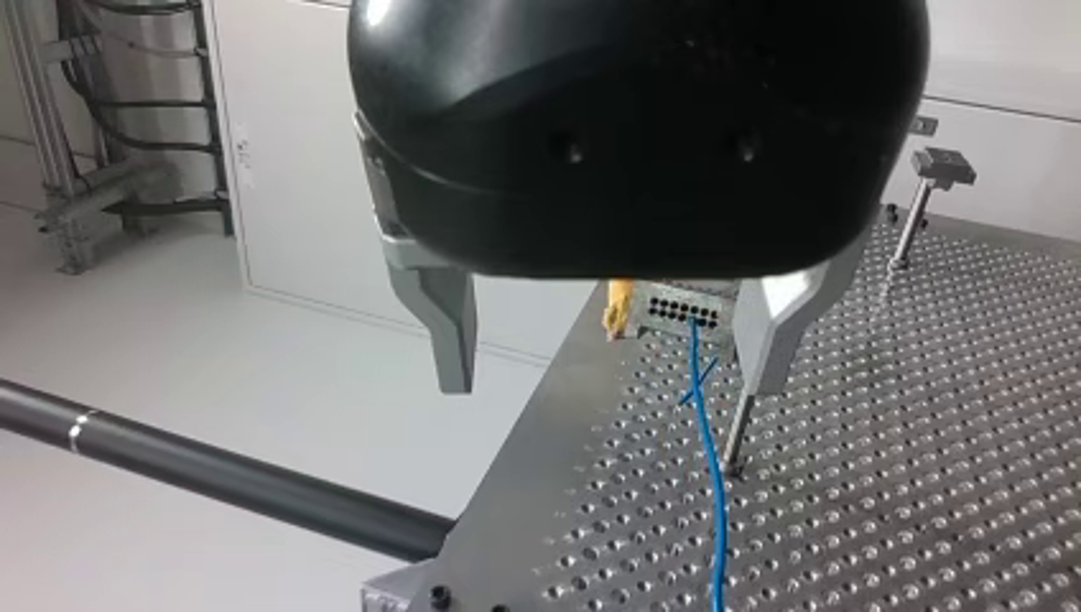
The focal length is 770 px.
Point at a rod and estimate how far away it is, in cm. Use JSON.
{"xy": [363, 518], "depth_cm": 44.8}
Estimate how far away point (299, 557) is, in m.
1.27
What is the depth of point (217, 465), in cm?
46.9
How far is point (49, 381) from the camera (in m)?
1.57
